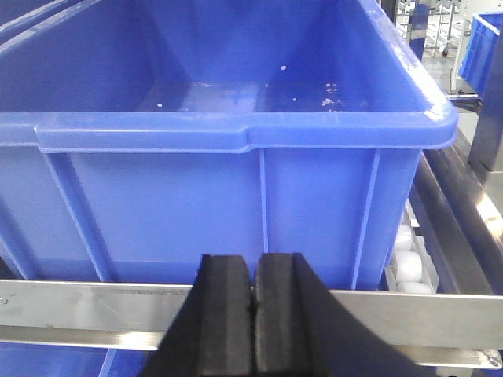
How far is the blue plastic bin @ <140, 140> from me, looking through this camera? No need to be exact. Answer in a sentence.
I'd say 222 millimetres.

